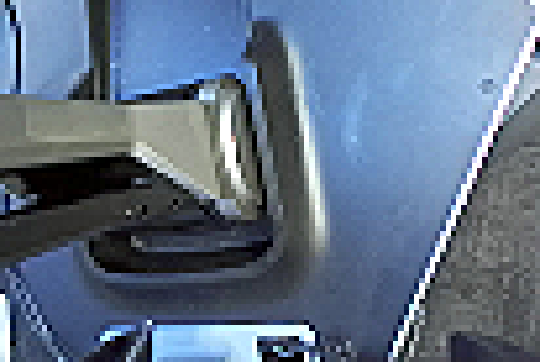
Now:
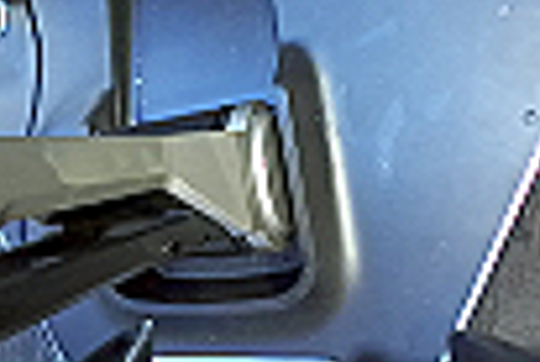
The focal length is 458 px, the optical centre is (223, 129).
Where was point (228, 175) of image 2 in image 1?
[195, 143]
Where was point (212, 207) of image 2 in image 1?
[177, 172]
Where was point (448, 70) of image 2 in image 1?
[410, 42]
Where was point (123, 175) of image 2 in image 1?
[87, 136]
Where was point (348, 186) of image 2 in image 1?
[317, 156]
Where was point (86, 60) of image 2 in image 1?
[65, 42]
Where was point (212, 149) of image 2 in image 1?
[178, 117]
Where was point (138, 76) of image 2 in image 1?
[117, 59]
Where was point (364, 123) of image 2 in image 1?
[331, 95]
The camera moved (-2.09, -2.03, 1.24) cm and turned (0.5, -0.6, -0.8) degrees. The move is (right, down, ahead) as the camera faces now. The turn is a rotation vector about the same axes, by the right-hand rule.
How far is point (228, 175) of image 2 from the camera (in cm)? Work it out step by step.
Same point in image 1: (195, 143)
Lens distortion: small
With the camera's turn undone = (195, 143) rotated by (-0.5, 0.6, 0.8) degrees = (200, 147)
Parallax in x = 200 - 228 = -28 px
Pixels from centre = 200 - 223 = -23 px
Depth = (focal length * move right - pixels from centre * move ahead) / parallax = (458 * (-2.09) - (-23) * 1.24) / (-28) = (-957.22 - (-28.52)) / (-28) = -928.7 / (-28) = 33.2 cm
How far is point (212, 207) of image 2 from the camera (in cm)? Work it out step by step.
Same point in image 1: (177, 172)
Lens distortion: small
With the camera's turn undone = (177, 172) rotated by (-0.5, 0.6, 0.8) degrees = (181, 175)
Parallax in y = 175 - 207 = -32 px
Pixels from centre = 175 - 129 = 46 px
Depth = (focal length * move down - pixels from centre * move ahead) / parallax = (458 * (-2.03) - 46 * 1.24) / (-32) = (-929.74 - 57.04) / (-32) = -986.78 / (-32) = 30.8 cm
